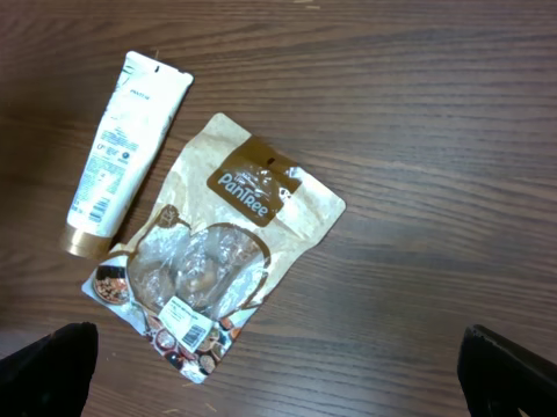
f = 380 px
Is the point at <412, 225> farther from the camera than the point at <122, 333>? No.
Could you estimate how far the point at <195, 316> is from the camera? 36.1 cm.
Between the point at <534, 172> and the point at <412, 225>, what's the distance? 10.3 cm.
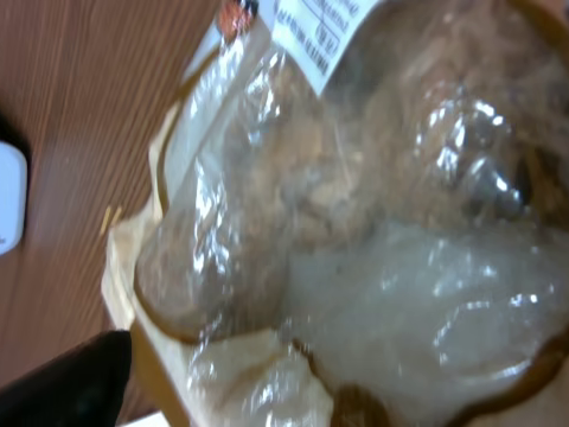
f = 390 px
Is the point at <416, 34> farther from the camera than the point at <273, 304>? No.
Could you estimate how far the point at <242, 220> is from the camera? 14.0 cm.
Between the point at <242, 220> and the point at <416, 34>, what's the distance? 8.1 cm.
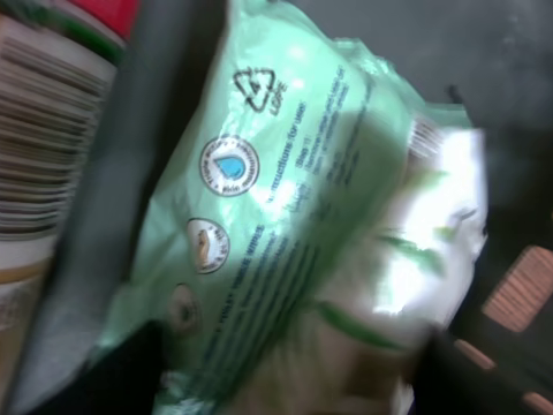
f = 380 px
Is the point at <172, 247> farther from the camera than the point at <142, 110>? No.
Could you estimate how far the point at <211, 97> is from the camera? 7.7 cm.
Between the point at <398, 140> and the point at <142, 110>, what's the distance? 6.9 cm.
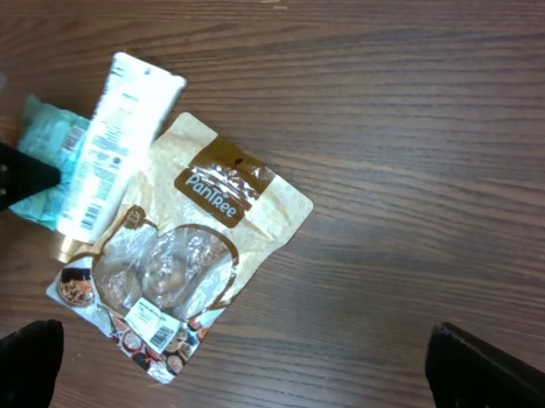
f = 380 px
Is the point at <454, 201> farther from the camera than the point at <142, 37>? No.
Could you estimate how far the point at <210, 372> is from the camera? 35.9 cm.
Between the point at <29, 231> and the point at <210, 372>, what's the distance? 26.2 cm.
